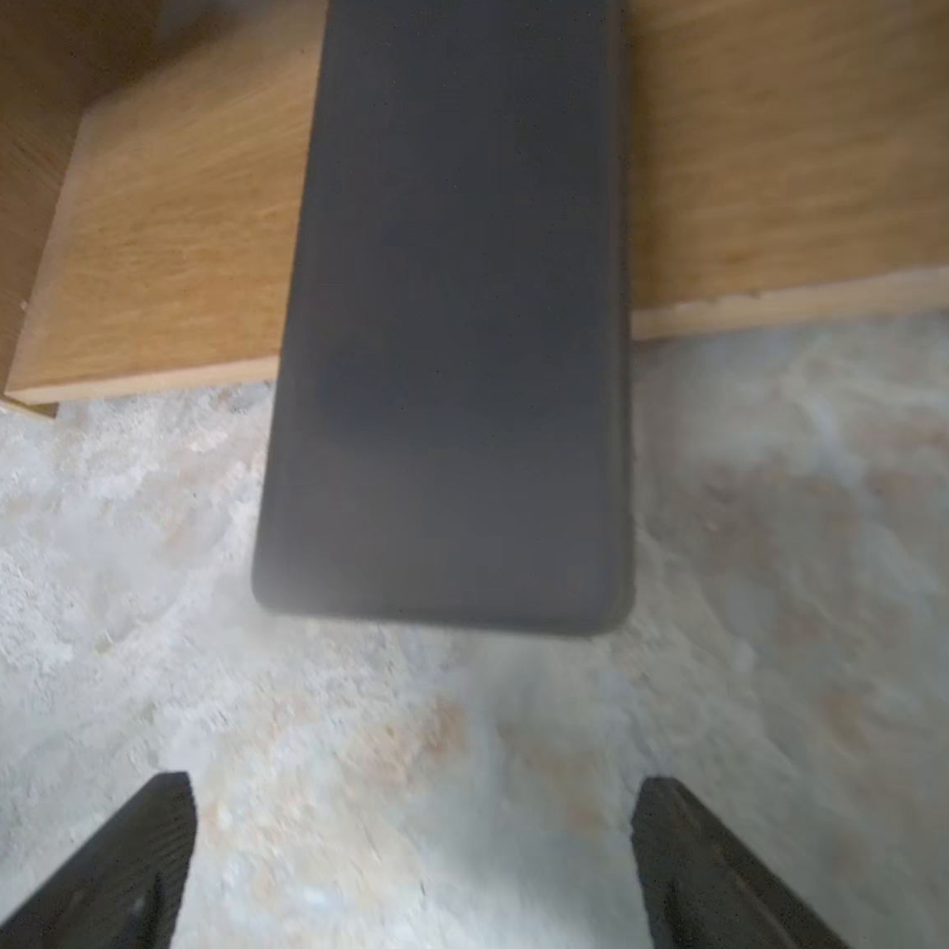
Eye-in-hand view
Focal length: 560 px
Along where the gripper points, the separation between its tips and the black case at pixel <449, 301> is 5 centimetres.
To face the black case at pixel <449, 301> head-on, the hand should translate 1 centimetre right and 7 centimetres up.
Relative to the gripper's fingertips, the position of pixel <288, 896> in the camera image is lower.
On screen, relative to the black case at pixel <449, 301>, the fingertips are lower.
